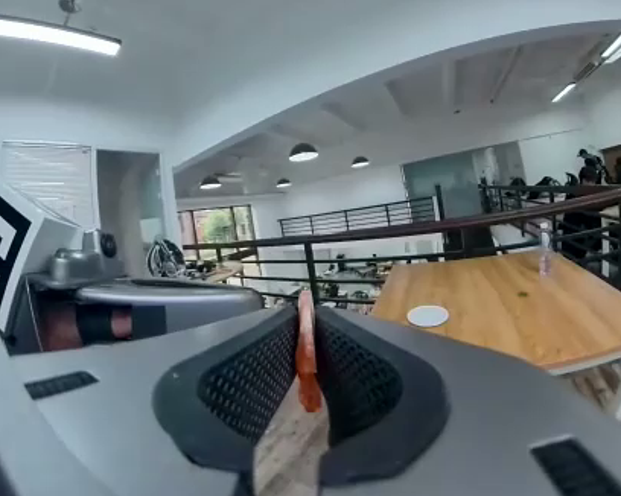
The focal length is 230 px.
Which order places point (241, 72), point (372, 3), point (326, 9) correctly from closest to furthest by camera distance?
point (372, 3) → point (326, 9) → point (241, 72)

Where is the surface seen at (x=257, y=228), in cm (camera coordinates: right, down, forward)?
(-172.6, -59.9, 744.5)

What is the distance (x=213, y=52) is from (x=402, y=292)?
3.249m

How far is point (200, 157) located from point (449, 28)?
2.930 metres

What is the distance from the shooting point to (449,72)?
3.264 metres

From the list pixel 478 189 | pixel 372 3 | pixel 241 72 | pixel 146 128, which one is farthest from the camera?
pixel 478 189

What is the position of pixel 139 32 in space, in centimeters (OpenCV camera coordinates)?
(-198.7, -233.0, 150.8)

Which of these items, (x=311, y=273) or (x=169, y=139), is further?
(x=169, y=139)

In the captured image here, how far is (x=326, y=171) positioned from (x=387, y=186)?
1.957 metres

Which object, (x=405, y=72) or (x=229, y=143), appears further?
(x=229, y=143)

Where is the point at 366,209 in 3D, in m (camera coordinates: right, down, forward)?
(1.694, -1.148, 6.808)

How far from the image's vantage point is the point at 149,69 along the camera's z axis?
6.889ft

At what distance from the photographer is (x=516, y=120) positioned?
410.9 cm

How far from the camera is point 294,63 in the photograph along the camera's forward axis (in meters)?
1.609

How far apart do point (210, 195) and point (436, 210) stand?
244.84 inches

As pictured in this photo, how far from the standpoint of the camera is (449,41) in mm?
988

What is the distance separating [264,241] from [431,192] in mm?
5579

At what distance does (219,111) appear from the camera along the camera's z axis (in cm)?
220.3

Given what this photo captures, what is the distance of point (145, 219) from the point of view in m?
3.072

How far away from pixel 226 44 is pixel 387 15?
1.943 m

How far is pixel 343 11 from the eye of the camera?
128.0cm

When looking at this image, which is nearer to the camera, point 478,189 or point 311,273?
point 311,273

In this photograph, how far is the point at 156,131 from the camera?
8.249ft
